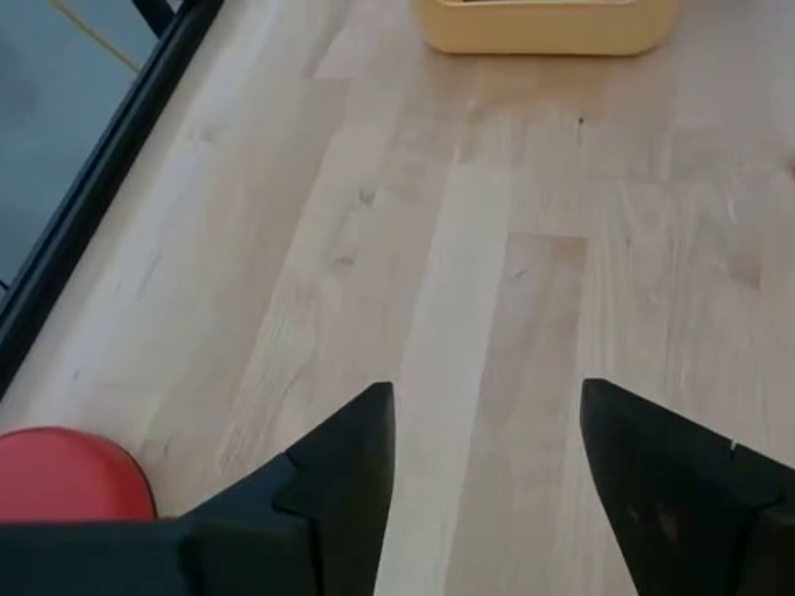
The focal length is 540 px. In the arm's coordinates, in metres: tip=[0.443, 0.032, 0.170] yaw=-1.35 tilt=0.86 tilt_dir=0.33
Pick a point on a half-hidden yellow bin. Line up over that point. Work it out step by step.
Half-hidden yellow bin: at (605, 27)
Going straight down, the gripper lands at: (505, 514)
Offset right in the picture ≈ 0.086 m
Offset up in the picture ≈ 0.292 m
Picture right, in the arm's axes = (cos(yaw), sin(yaw)) = (cos(-1.35), sin(-1.35)) = (0.219, -0.976)
Picture up, in the arm's axes = (-sin(yaw), cos(yaw)) = (0.976, 0.219)
Move = offset right · picture right + offset up · picture up = 0.086 · (0.219, -0.976) + 0.292 · (0.976, 0.219) = (0.304, -0.020) m
Target = tip + move = (0.443, 0.032) + (0.304, -0.020) = (0.747, 0.012) m
Distance to move = √(0.304² + (-0.020)²) = 0.305 m
Lined up before the move (within 0.02 m)? 0.305 ≥ 0.02, so no
